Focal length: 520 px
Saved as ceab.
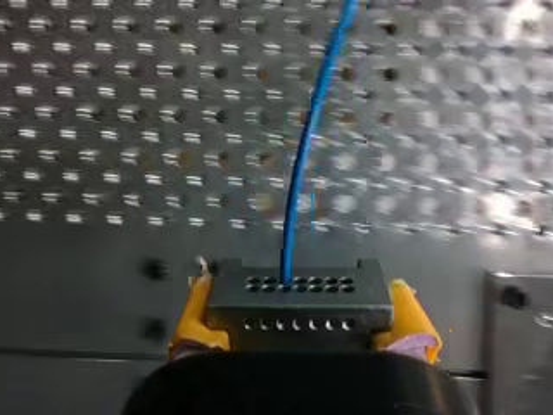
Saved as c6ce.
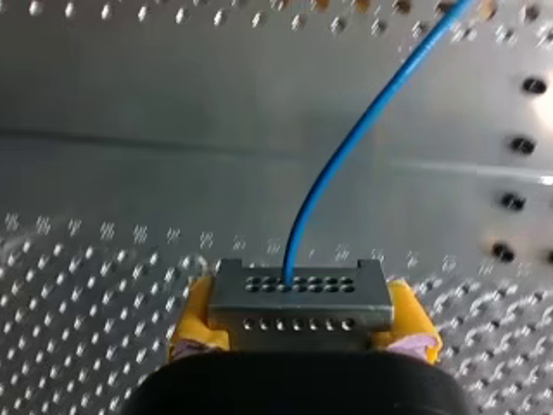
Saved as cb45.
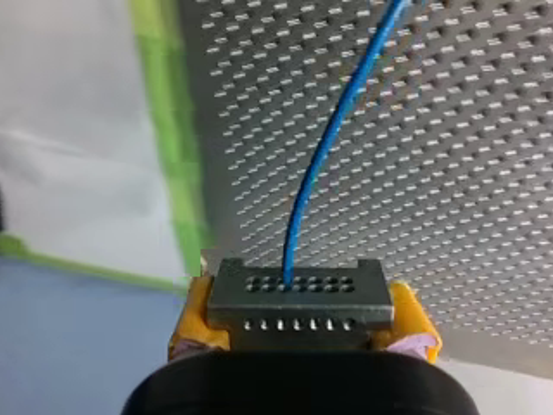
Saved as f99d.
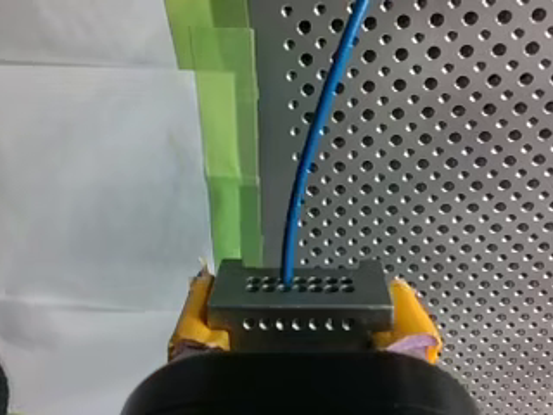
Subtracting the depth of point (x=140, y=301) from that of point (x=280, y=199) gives -8.4 centimetres.
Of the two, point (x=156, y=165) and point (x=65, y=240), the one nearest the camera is point (x=156, y=165).
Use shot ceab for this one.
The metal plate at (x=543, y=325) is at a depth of 23.8 centimetres.
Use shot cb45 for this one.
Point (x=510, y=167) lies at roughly 42.0 centimetres from the camera.
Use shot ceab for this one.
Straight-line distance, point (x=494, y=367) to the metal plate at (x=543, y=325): 3.0 centimetres.
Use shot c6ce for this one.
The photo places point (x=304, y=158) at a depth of 28.4 centimetres.
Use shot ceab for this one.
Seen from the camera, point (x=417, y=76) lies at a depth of 23.9 centimetres.
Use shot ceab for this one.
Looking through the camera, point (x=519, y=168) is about 23.8 centimetres away.
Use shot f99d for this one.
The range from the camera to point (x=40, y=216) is 44.3 centimetres.
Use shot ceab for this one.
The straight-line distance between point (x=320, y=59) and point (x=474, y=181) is 9.1 centimetres.
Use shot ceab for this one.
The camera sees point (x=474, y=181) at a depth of 24.0 centimetres.
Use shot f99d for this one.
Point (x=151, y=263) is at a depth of 45.5 centimetres.
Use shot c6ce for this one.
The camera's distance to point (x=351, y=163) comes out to 28.1 centimetres.
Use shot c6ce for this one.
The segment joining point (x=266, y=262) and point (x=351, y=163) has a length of 7.6 centimetres.
